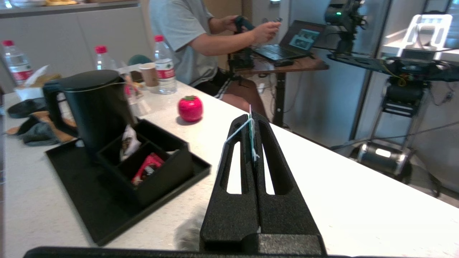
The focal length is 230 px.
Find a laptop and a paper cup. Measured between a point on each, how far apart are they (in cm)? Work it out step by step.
Laptop: at (305, 31), depth ≈ 146.7 cm
Paper cup: at (147, 67), depth ≈ 92.1 cm
Offset across the image ≈ 89.1 cm
Depth offset = 146.7 - 92.1 = 54.6 cm
Distance = √(offset across the image² + depth offset²) = √(89.1² + 54.6²) = 104.5 cm
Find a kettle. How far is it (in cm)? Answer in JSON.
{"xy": [93, 89], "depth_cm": 46.8}
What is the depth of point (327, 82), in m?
1.615
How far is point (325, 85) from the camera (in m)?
1.640
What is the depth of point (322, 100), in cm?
170.2
